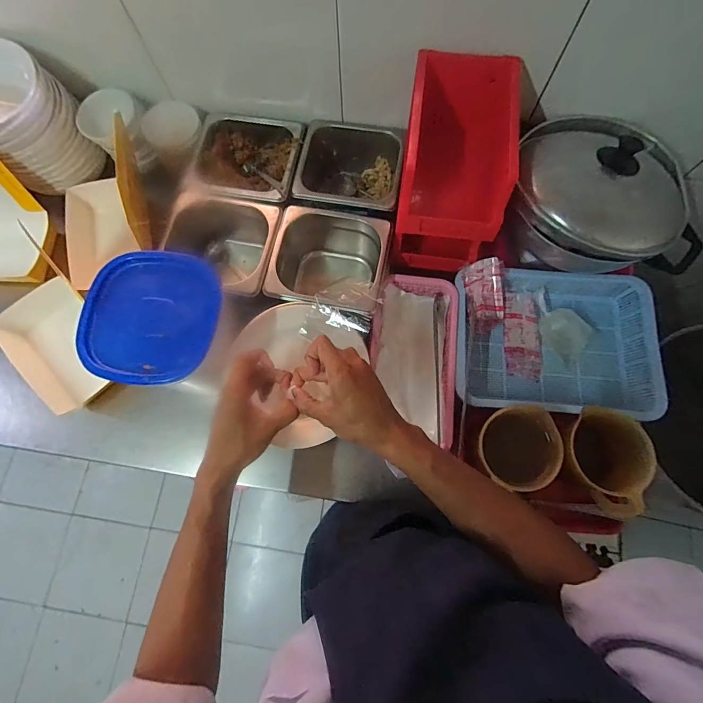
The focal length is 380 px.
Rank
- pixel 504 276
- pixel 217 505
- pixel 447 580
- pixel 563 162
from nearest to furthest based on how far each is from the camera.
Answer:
pixel 447 580 < pixel 217 505 < pixel 563 162 < pixel 504 276

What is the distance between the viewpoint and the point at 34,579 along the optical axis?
1.301 meters

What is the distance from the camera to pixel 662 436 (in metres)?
1.247

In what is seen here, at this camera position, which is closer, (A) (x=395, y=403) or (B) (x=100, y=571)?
(A) (x=395, y=403)

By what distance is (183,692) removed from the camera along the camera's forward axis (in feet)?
1.054

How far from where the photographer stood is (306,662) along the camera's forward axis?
27.2 cm

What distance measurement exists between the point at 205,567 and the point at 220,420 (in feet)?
0.478

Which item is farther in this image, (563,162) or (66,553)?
(66,553)

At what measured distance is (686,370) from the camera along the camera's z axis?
1.015 metres

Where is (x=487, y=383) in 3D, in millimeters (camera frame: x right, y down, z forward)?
(219, 51, 613)

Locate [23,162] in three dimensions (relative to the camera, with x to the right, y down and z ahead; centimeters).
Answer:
(-52.1, -30.0, 60.4)

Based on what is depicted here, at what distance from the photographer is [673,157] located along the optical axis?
54.8 cm

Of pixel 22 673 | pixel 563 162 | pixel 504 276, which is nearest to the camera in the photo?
pixel 563 162

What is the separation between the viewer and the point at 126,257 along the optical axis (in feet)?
1.555

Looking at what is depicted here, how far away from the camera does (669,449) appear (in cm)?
124.2

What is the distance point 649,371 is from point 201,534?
0.644 meters

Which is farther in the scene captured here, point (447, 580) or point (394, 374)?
point (394, 374)

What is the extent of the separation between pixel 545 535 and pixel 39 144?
0.884 metres

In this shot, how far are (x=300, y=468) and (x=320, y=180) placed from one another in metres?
0.497

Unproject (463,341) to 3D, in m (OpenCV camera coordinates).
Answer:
(0.169, -0.016, 0.572)

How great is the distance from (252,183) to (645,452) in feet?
2.276

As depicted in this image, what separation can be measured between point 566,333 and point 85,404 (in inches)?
30.25

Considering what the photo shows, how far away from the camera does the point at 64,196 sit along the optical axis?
663 mm
